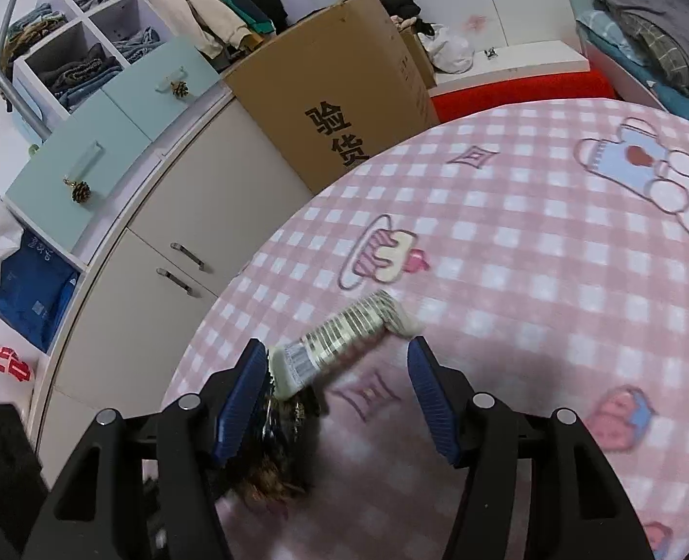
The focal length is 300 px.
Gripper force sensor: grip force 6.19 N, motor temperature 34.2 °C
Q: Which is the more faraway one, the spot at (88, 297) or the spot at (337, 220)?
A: the spot at (88, 297)
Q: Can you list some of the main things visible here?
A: Gripper, wrapped items, tablecloth, cardboard box, cabinets, folded clothes
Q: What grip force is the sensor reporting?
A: The reported grip force is 6.19 N.
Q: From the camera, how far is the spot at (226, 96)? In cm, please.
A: around 71.6 centimeters
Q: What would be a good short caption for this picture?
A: Gripper over a checkered tablecloth
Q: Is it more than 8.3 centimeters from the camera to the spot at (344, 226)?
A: yes
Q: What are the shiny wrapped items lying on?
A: A pink and white checkered tablecloth
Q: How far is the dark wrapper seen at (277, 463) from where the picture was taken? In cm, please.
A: around 11.3 centimeters
